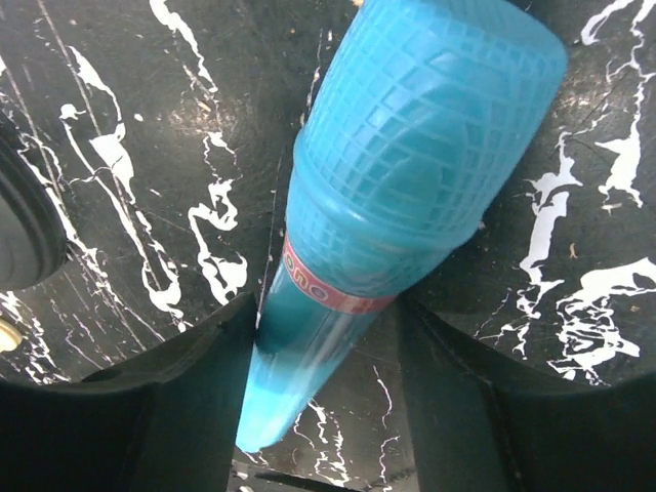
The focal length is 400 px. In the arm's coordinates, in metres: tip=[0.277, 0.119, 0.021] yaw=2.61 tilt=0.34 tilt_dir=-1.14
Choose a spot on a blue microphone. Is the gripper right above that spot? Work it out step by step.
Blue microphone: at (411, 154)
Where the gripper would land: (324, 303)
Gap right in the picture ≈ 0.026 m
Gap up in the picture ≈ 0.078 m
Picture right, in the arm's axes = (cos(yaw), sin(yaw)) = (cos(2.61), sin(2.61)) = (-0.862, 0.507)
Picture up, in the arm's axes = (-sin(yaw), cos(yaw)) = (-0.507, -0.862)
Move = gap right * picture right + gap up * picture up = 0.026 * (-0.862, 0.507) + 0.078 * (-0.507, -0.862) = (-0.062, -0.054) m
New position = tip + move = (0.277, 0.119) + (-0.062, -0.054) = (0.215, 0.065) m
Distance to move = sqrt((-0.062)^2 + (-0.054)^2) = 0.082 m
Lined up (within 0.02 m)? 0.082 >= 0.02, so no
